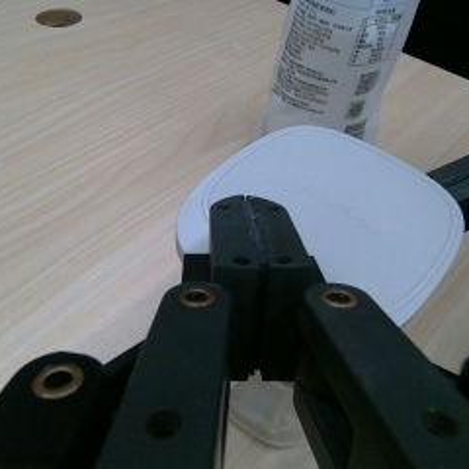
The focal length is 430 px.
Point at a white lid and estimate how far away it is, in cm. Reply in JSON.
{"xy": [376, 217], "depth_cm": 12.0}
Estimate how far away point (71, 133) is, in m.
0.332
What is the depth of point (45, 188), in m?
0.290
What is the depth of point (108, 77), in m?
0.391
